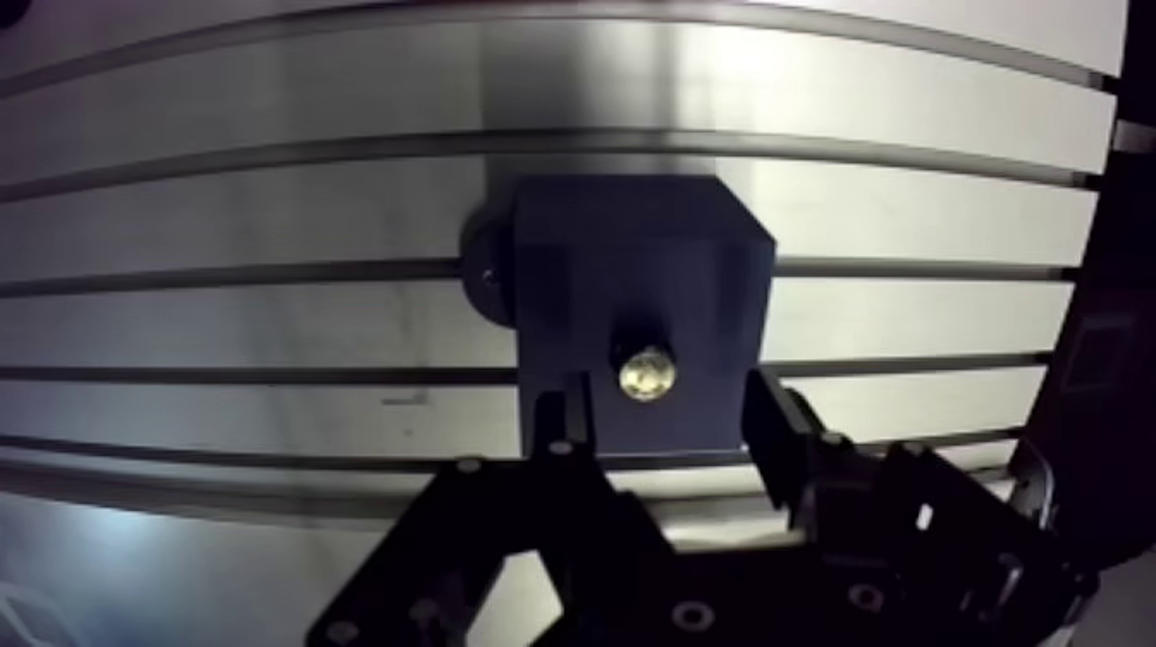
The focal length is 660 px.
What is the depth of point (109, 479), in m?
0.311
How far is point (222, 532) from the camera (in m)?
0.310
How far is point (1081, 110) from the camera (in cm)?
22.1
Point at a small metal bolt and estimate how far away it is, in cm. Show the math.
Position in the image: (647, 374)
Endpoints: (627, 395), (668, 355)
Size in pixels = sqrt((668 - 627)^2 + (395 - 355)^2) = 57 px
Actual size: about 1.6 cm
Depth = focal length * actual size / size in pixels = 660 * 1.6 / 57 = 18.5 cm
